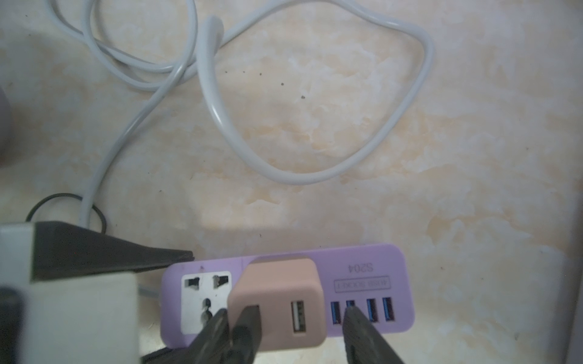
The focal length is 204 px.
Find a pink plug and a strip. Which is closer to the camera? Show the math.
Pink plug: pixel (278, 283), depth ≈ 8.2 cm
Strip: pixel (363, 283), depth ≈ 11.5 cm
Comparison: 8.2 < 11.5
Answer: pink plug
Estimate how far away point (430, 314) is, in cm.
14.4
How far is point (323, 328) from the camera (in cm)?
7.7
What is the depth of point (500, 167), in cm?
15.7
